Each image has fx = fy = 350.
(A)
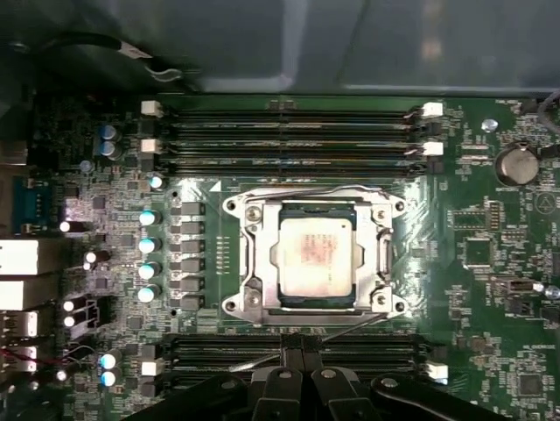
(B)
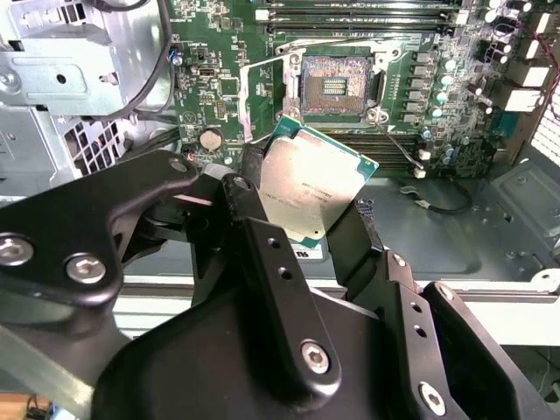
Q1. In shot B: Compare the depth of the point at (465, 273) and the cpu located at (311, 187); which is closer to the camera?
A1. the cpu located at (311, 187)

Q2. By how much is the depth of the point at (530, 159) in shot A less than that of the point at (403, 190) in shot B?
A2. 146 mm

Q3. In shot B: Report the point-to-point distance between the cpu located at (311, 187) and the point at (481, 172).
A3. approx. 277 mm

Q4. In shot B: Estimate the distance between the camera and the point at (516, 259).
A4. approx. 251 mm

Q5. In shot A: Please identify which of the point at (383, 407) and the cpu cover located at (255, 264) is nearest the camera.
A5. the point at (383, 407)

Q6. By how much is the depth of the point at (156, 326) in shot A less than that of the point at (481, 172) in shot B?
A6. 153 mm

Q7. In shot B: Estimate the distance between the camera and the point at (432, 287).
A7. approx. 113 mm

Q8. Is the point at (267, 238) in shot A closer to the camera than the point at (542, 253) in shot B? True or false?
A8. true

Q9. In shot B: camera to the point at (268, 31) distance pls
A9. approx. 266 mm

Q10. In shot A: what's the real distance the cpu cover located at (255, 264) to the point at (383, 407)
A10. approx. 101 mm

